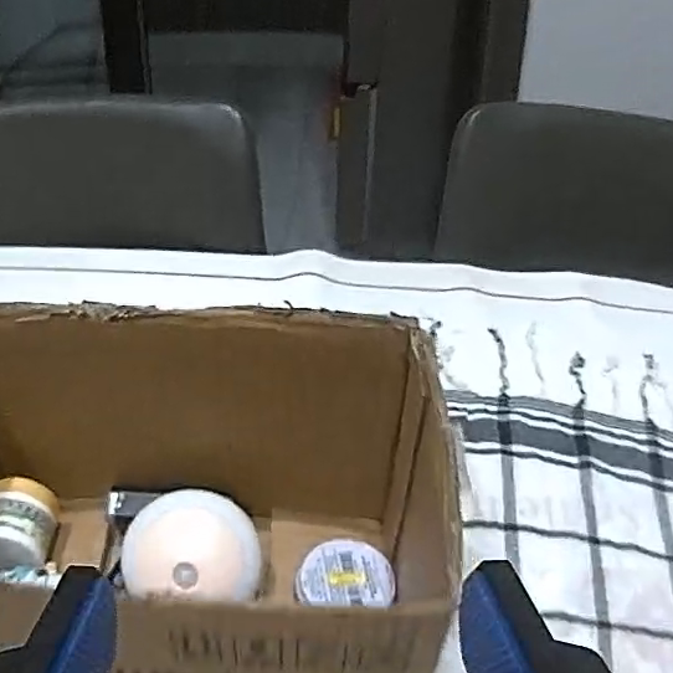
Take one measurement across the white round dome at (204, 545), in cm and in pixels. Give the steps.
Physical size ≈ 6.6 cm
Edge pixels: (124, 541), (262, 549)
Apparent size = sqrt((262 - 124)^2 + (549 - 541)^2) = 138 px
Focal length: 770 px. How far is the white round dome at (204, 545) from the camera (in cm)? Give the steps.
Depth = focal length * physical size / apparent size = 770 * 6.6 / 138 = 36.8 cm
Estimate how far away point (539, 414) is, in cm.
50.1
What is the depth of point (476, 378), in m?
0.527
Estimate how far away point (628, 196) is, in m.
0.632
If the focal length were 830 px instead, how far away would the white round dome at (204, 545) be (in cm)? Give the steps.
Depth = focal length * physical size / apparent size = 830 * 6.6 / 138 = 39.7 cm
